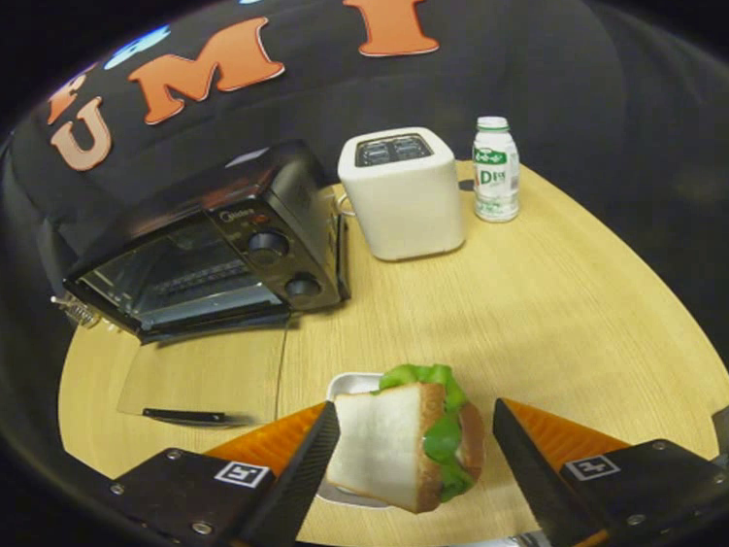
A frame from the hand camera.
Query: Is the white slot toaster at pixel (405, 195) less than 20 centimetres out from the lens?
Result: Nope
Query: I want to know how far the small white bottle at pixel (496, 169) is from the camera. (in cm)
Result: Roughly 35.5 centimetres
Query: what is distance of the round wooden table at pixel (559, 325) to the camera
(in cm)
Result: Roughly 27.3 centimetres
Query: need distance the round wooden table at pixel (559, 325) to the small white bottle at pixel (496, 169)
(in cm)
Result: Roughly 23.0 centimetres
